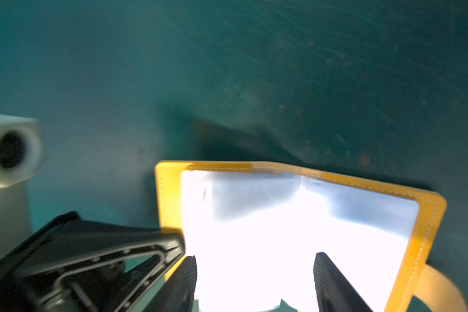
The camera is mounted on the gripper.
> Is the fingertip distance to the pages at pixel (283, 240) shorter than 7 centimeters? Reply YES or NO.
YES
